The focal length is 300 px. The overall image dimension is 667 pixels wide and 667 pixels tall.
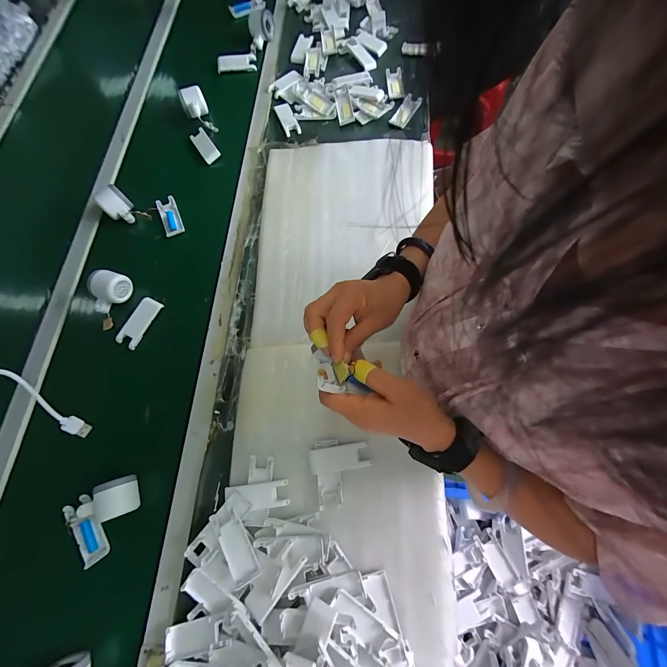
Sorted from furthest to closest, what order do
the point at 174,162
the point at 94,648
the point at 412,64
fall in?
the point at 412,64, the point at 174,162, the point at 94,648

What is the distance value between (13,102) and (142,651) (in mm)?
1306

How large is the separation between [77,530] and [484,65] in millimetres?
1921

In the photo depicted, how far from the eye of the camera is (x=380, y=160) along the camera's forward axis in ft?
2.361

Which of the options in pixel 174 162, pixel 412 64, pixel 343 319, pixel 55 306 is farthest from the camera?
pixel 412 64

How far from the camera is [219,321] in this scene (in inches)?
23.94

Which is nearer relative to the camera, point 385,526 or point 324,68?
point 385,526

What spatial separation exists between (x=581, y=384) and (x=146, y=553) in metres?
0.662

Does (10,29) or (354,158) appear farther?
(10,29)

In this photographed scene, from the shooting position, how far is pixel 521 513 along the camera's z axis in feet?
0.942

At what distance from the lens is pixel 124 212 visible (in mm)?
666

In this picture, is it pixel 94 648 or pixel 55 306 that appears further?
pixel 55 306

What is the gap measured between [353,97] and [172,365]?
78.0cm

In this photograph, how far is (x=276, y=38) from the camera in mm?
880

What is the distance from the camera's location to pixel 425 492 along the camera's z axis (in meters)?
0.504

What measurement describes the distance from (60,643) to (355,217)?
35.56 inches

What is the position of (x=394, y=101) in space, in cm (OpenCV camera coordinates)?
(15.6, -59.2, 77.1)

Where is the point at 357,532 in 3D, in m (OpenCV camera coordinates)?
(0.039, 0.316, 0.481)

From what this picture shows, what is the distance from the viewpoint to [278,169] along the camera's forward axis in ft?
2.283

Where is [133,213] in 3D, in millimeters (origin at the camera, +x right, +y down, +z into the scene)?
(-443, -265, 669)

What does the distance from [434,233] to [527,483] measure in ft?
0.986

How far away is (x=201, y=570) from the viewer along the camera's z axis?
45.0cm

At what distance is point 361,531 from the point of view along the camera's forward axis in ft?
1.581
